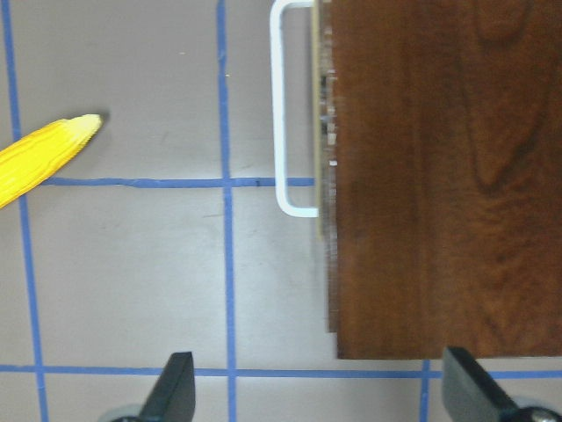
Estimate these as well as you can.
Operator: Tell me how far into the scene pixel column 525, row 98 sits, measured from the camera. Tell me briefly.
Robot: Roughly 254 millimeters from the viewpoint.
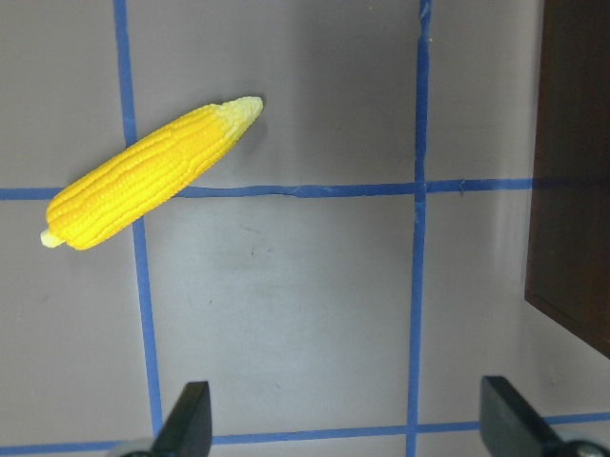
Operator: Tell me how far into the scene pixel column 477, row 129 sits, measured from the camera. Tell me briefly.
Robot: Roughly 378 millimeters from the viewpoint.
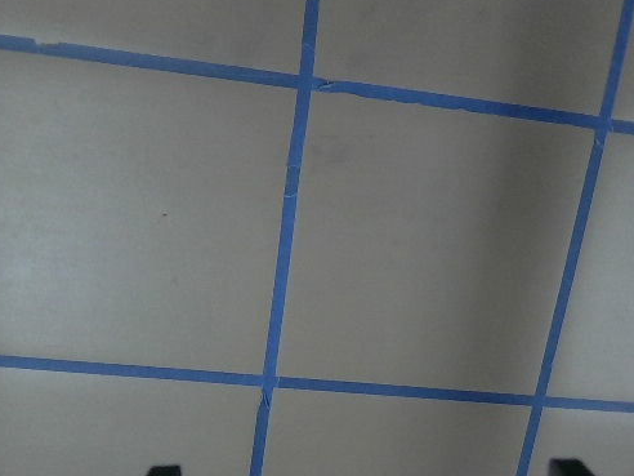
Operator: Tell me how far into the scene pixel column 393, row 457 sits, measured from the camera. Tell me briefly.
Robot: Roughly 519 millimeters from the viewpoint.
